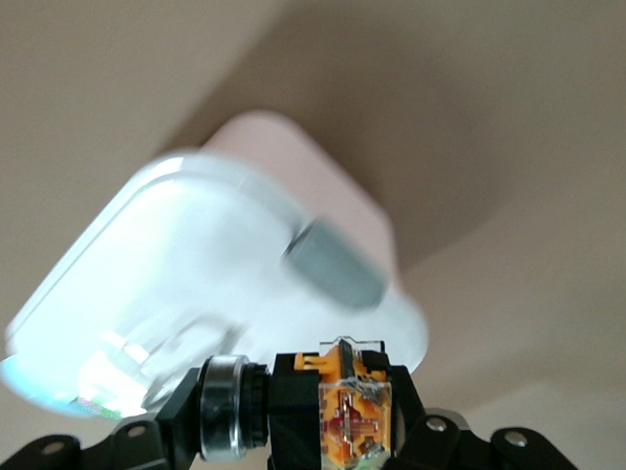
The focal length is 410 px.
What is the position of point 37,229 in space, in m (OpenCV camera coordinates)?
(-0.320, -0.007, 0.476)

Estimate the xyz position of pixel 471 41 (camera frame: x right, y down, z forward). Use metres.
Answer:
(0.115, -0.141, 0.289)

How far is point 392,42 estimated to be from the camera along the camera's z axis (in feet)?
0.978

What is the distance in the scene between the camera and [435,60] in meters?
0.301

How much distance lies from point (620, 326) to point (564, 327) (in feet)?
0.186

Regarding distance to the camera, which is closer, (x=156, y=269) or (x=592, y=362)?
(x=156, y=269)

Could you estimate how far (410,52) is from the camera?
30.1 centimetres

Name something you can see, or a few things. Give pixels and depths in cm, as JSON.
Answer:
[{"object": "switch", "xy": [349, 411], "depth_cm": 13.1}]

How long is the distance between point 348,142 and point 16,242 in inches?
16.71

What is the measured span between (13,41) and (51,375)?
0.288 meters

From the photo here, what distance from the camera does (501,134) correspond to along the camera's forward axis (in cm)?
32.8

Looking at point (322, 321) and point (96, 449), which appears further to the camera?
point (322, 321)

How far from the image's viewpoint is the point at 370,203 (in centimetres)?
37.7

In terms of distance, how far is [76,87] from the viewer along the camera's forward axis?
0.360 metres

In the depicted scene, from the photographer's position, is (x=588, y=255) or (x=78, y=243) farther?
(x=588, y=255)

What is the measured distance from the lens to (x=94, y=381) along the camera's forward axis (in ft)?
1.191

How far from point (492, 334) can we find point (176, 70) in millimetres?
438

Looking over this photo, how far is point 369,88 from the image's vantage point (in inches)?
12.65
